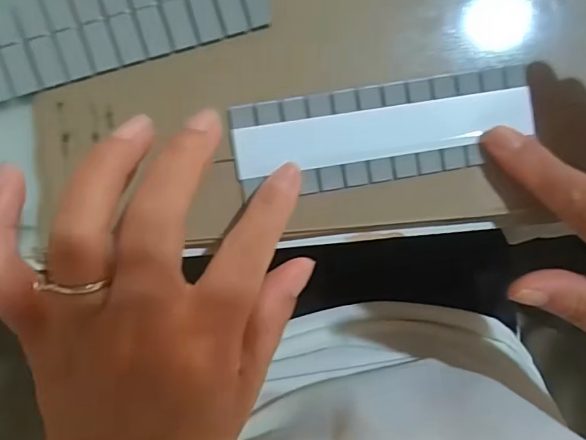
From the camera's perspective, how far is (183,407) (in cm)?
16.2

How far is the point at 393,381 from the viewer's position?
0.854 ft

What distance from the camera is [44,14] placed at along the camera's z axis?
193 mm

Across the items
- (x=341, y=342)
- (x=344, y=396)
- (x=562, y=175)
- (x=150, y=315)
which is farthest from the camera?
(x=341, y=342)

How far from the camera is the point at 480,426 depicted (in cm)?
21.1

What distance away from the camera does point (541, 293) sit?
0.191m

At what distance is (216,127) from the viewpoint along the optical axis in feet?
0.593

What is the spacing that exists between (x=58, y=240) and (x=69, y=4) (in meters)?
0.100

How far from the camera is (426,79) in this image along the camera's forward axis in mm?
198

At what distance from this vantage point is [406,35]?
492 mm

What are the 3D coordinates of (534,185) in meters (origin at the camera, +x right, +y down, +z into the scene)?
(0.099, -0.014, 0.189)

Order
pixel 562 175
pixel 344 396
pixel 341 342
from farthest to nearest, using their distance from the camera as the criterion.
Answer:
pixel 341 342
pixel 344 396
pixel 562 175

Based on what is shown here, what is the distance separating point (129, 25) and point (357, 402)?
0.211m

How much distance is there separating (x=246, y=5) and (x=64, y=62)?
0.075 metres

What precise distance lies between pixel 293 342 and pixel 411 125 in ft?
0.605

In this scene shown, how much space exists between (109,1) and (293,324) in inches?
8.91

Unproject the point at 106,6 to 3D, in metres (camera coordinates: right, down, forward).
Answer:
(-0.073, -0.084, 0.193)

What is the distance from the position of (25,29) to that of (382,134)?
0.147 m

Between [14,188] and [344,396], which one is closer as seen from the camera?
[14,188]

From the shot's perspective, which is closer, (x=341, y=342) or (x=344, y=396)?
(x=344, y=396)

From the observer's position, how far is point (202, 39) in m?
0.196

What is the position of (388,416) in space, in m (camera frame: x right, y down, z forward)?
(0.048, 0.099, 0.237)

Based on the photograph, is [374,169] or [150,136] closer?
[150,136]
